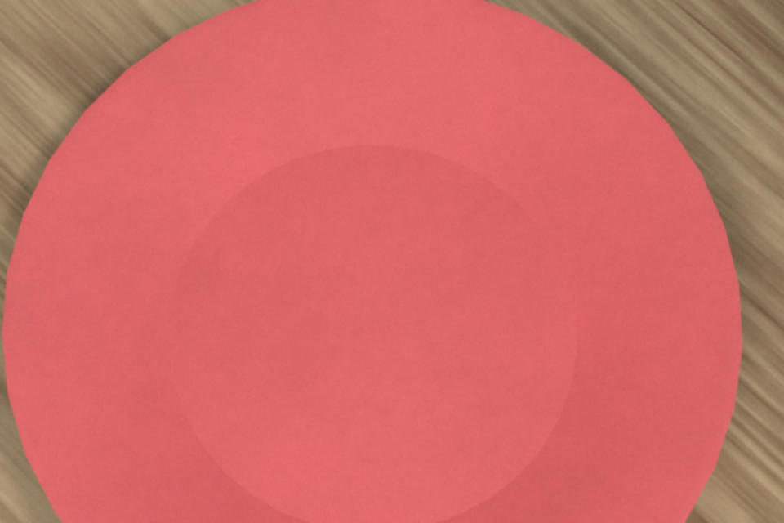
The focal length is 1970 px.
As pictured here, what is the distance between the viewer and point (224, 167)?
1.918 feet

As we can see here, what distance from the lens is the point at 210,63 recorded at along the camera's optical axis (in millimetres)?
584

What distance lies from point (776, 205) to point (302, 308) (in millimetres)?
146

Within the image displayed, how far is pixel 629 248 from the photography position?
0.573 meters

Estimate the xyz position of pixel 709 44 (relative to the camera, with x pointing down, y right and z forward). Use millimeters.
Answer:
(-67, 98, 611)

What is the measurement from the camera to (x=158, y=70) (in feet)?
1.900

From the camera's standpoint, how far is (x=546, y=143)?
58.5 centimetres

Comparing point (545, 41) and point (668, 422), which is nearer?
point (668, 422)

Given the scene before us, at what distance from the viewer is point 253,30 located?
586 millimetres

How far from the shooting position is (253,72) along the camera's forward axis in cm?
58.7

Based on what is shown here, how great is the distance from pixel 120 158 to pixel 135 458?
0.089 m

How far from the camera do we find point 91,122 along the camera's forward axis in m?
0.572

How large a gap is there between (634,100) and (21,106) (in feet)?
0.606

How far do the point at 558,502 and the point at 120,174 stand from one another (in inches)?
6.21

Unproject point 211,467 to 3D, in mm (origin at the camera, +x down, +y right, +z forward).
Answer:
(58, -51, 554)

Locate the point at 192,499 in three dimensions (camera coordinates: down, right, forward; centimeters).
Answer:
(6.6, -5.5, 54.7)

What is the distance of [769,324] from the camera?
579 millimetres

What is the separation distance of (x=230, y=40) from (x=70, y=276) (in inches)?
3.37

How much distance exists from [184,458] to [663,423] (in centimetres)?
13.4
